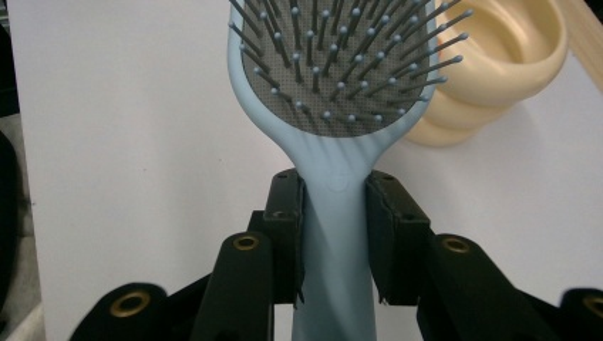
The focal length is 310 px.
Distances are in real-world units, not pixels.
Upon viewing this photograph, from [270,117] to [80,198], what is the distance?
8.06 inches

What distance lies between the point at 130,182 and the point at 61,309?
0.090 m

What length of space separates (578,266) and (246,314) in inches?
12.18

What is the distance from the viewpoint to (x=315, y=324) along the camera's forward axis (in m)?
0.080

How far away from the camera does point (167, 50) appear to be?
0.264 metres

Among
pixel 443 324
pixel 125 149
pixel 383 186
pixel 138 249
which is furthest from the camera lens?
pixel 125 149

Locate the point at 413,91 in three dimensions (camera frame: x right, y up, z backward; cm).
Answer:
(3.1, 2.2, -8.5)

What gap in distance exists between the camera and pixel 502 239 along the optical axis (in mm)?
246

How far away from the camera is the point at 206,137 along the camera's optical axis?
0.244 metres

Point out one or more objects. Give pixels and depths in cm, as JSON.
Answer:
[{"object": "pale blue hairbrush", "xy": [334, 107], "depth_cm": 8.4}]

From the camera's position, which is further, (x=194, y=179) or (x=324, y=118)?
(x=194, y=179)

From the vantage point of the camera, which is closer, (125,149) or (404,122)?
(404,122)

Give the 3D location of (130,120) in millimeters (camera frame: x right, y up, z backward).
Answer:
(-134, 40, -241)

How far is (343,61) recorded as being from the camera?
3.27 inches

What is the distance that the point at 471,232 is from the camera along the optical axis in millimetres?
245

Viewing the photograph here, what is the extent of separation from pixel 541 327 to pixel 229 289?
49 millimetres

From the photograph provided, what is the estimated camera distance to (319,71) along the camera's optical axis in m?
0.082

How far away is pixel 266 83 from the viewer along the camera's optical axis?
0.084 m
